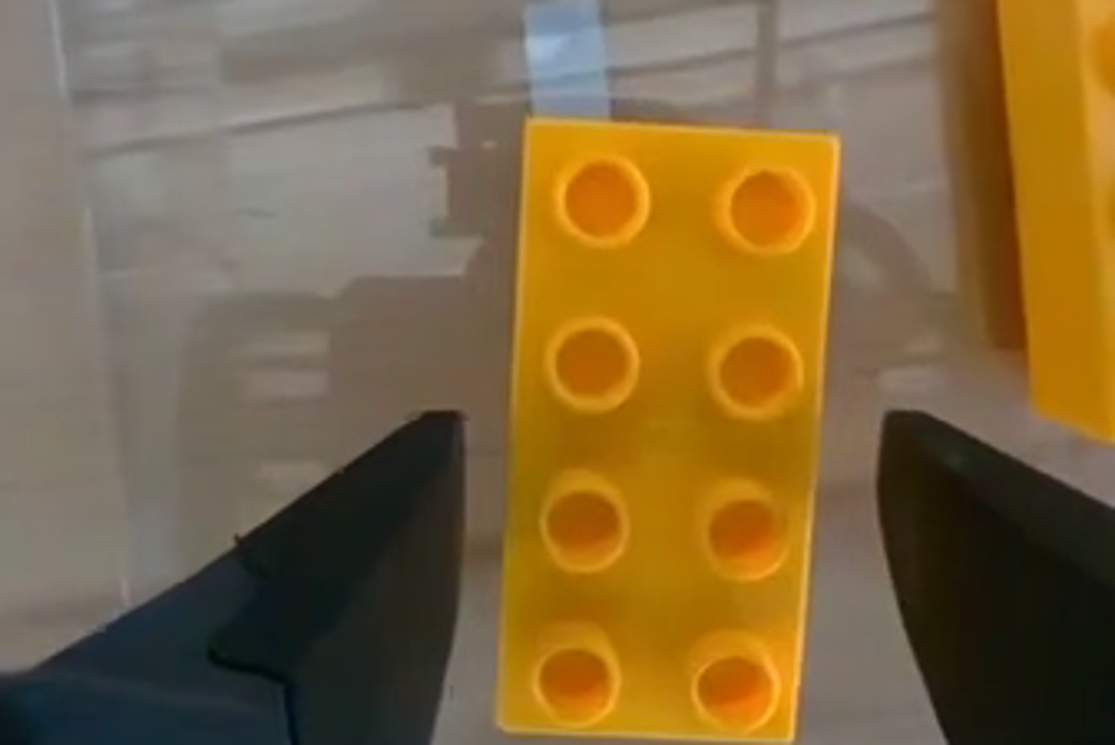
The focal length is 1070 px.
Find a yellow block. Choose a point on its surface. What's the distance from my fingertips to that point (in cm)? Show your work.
Where the fingertips would meet: at (665, 472), depth ≈ 11.0 cm
Yellow block: at (663, 425), depth ≈ 10.9 cm
Forward = object depth - fingertip depth = 10.9 - 11.0 = -0.1 cm
Right of the fingertips ≈ 0.0 cm
Down from the fingertips ≈ -0.5 cm
Distance = √(forward² + right² + down²) = √((-0.1)² + 0.0² + (-0.5)²) = 0.5 cm
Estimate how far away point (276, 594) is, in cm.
6.8
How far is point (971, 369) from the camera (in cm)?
14.1
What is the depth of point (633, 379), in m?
0.11
